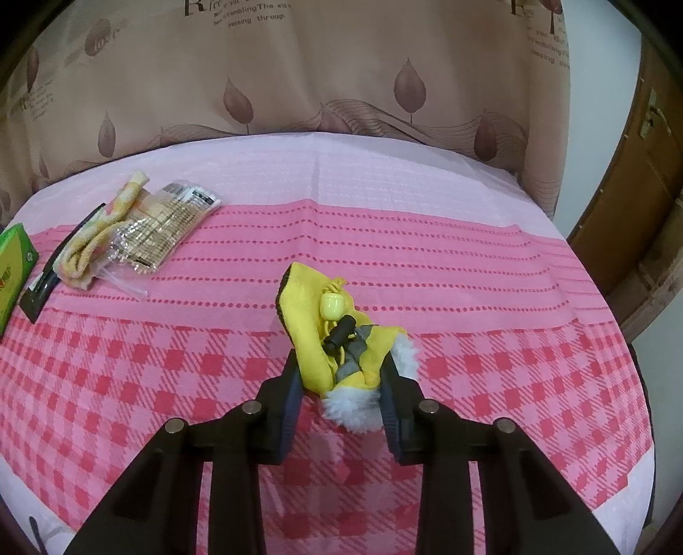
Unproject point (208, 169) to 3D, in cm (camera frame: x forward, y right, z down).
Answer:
(28.6, -17.1, -15.5)

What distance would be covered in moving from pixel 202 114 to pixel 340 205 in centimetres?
31.4

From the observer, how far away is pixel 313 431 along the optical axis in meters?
0.12

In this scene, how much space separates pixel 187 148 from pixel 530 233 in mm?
525

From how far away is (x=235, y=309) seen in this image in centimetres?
16.3

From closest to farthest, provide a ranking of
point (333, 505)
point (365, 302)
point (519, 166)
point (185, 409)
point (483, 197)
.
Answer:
point (333, 505) → point (185, 409) → point (365, 302) → point (483, 197) → point (519, 166)

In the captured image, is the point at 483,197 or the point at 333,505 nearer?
the point at 333,505

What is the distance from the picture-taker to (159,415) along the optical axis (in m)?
0.11

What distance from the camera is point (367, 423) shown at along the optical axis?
10.9cm

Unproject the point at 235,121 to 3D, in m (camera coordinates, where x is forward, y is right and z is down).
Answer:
(0.342, -0.171, -0.273)

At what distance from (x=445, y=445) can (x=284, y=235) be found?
192mm

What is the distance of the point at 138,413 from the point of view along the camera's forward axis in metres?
0.11

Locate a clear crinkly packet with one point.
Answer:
[167, 226]

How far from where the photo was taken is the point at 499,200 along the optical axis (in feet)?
1.03

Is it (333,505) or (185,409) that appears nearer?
(333,505)

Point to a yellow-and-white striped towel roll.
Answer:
[98, 230]

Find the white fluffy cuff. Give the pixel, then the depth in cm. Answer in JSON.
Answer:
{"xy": [354, 408], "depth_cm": 10.6}

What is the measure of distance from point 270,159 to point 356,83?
0.19m

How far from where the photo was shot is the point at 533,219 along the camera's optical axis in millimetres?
299

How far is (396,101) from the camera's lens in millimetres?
342

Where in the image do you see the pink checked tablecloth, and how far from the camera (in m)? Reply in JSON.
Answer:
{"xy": [170, 384], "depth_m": 0.125}
